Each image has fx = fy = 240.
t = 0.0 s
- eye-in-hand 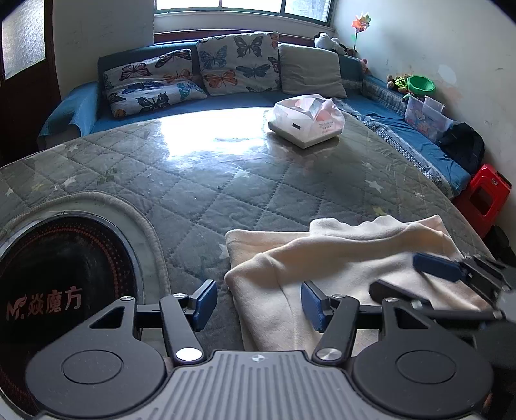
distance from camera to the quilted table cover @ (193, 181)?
~279 millimeters
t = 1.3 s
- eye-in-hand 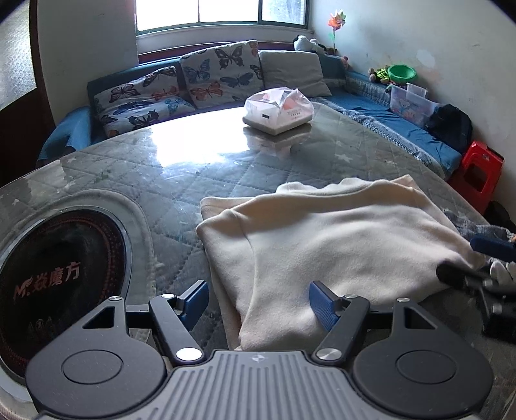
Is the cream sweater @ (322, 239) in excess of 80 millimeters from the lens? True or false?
true
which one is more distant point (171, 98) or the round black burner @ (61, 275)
point (171, 98)
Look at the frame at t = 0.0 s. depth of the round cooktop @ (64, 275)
~177 millimeters
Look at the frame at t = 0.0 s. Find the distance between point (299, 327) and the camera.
~148 millimeters
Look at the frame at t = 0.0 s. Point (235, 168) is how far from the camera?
~304 millimeters
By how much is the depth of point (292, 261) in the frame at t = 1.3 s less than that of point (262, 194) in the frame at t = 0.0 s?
99 millimeters
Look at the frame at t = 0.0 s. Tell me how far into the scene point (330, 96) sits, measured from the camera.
~1687 millimeters
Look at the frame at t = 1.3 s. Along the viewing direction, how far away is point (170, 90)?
~1385 millimeters
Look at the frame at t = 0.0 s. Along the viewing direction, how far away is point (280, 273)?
~177 millimeters
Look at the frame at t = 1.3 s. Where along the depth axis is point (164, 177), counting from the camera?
~301 millimeters
